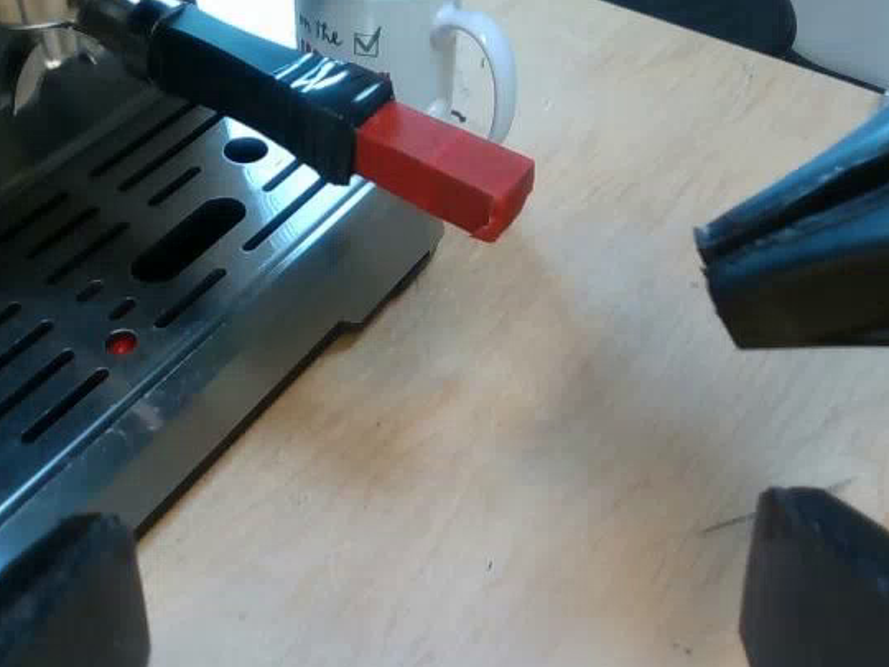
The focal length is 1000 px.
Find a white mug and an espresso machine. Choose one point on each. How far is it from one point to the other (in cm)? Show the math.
White mug: at (394, 18), depth ≈ 45.1 cm
Espresso machine: at (116, 262), depth ≈ 37.6 cm
Gap across the image ≈ 15.5 cm
Depth gap = 45.1 − 37.6 = 7.5 cm
Straight-line distance = √(gap across the image² + depth gap²) = √(15.5² + 7.5²) = 17.2 cm
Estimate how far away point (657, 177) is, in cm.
52.1
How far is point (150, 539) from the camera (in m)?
0.361
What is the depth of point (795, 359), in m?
0.439
